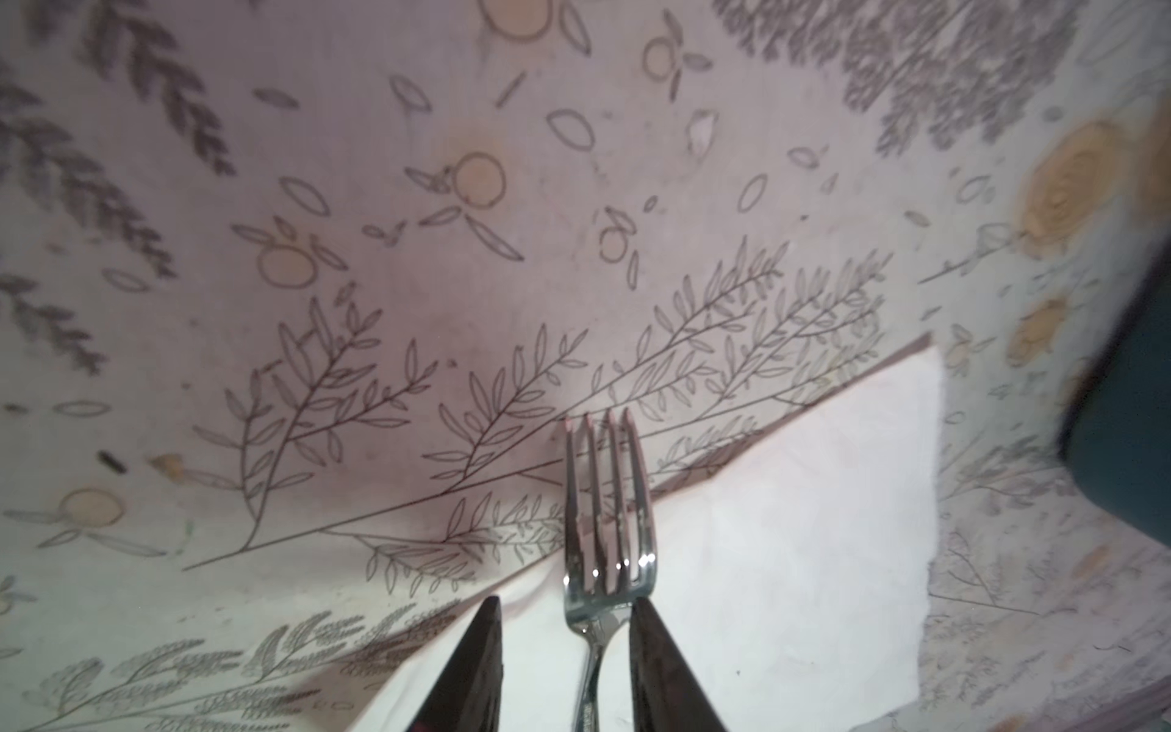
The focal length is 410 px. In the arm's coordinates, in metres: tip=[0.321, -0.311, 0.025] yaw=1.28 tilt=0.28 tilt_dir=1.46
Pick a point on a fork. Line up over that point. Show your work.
Fork: at (599, 606)
Going straight down, the gripper lands at: (558, 600)
Error right in the picture ≈ 0.010 m
Error up in the picture ≈ -0.002 m
Picture right, in the arm's axes = (cos(yaw), sin(yaw)) = (cos(1.28), sin(1.28)) = (0.287, 0.958)
Picture up, in the arm's axes = (-sin(yaw), cos(yaw)) = (-0.958, 0.287)
Move = error right · picture right + error up · picture up = 0.010 · (0.287, 0.958) + (-0.002) · (-0.958, 0.287) = (0.005, 0.009) m
Target = tip + move = (0.321, -0.311) + (0.005, 0.009) = (0.326, -0.302) m
Length of the move = √(0.005² + 0.009²) = 0.010 m
Lined up already (within 0.02 m)? 0.010 < 0.02, so yes
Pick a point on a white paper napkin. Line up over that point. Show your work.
White paper napkin: at (799, 545)
Going straight down, the gripper lands at: (558, 600)
Error right in the picture ≈ 0.082 m
Error up in the picture ≈ -0.011 m, ignoring height (the point only appears above the landing spot because of the viewpoint)
Picture right, in the arm's axes = (cos(yaw), sin(yaw)) = (cos(1.28), sin(1.28)) = (0.287, 0.958)
Picture up, in the arm's axes = (-sin(yaw), cos(yaw)) = (-0.958, 0.287)
Move = error right · picture right + error up · picture up = 0.082 · (0.287, 0.958) + (-0.011) · (-0.958, 0.287) = (0.034, 0.075) m
Target = tip + move = (0.321, -0.311) + (0.034, 0.075) = (0.355, -0.236) m
Length of the move = √(0.034² + 0.075²) = 0.082 m
Lined up already (within 0.02 m)? 0.082 ≥ 0.02, so no
